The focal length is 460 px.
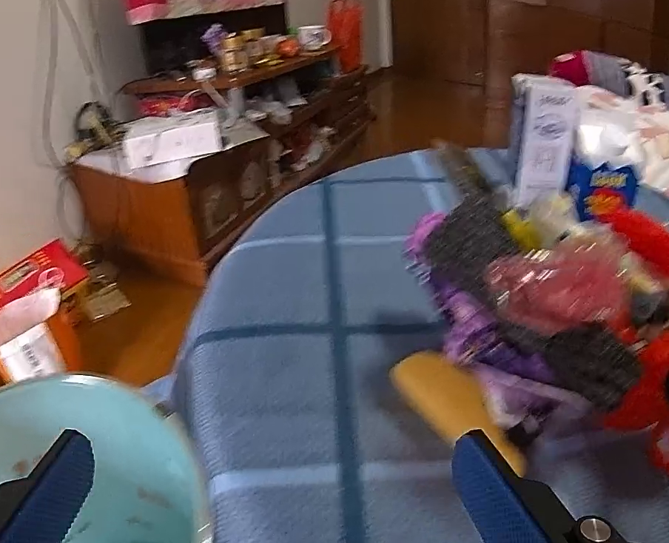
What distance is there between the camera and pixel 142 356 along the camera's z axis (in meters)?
1.090

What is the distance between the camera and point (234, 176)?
1.321 meters

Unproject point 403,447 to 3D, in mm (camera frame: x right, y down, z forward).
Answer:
(36, 86, 214)

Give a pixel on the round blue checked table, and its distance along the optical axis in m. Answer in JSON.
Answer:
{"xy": [332, 384], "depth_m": 0.248}

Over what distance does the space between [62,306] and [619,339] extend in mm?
1067

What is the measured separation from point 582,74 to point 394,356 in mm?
1616

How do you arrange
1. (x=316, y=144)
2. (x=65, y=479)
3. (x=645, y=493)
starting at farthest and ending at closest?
(x=316, y=144) → (x=645, y=493) → (x=65, y=479)

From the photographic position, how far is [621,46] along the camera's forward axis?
245.0cm

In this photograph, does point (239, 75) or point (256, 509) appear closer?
point (256, 509)

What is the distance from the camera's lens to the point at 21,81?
3.290 feet

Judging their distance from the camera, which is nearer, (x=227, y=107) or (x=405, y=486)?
(x=405, y=486)

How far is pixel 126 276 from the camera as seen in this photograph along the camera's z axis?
136.4 centimetres

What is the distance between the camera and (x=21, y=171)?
1.084 metres

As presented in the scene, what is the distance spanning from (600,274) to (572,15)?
3.342 meters

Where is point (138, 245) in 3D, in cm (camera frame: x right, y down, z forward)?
(-59.2, -8.7, 130.4)

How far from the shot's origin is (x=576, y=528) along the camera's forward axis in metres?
0.067

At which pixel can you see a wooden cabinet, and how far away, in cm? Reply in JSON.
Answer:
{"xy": [197, 177], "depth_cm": 115.3}

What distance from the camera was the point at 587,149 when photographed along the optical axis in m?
0.370

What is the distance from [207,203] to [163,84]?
0.471 metres
